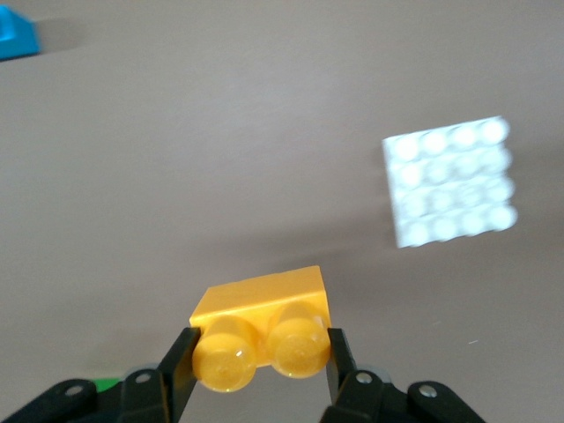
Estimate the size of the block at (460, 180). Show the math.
Actual size ≈ 12.8 cm
Opposite edges: (391, 193), (505, 172)
Size in the image = sqrt((505 - 391)^2 + (193 - 172)^2) = 116 px
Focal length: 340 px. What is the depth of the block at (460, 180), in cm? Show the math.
Depth = focal length * actual size / size in the image = 340 * 12.8 / 116 = 37.5 cm
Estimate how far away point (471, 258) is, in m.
0.404
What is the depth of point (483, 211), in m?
0.377
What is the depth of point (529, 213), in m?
0.395
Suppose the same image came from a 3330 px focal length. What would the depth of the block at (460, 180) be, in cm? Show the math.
Depth = focal length * actual size / size in the image = 3330 * 12.8 / 116 = 367.4 cm
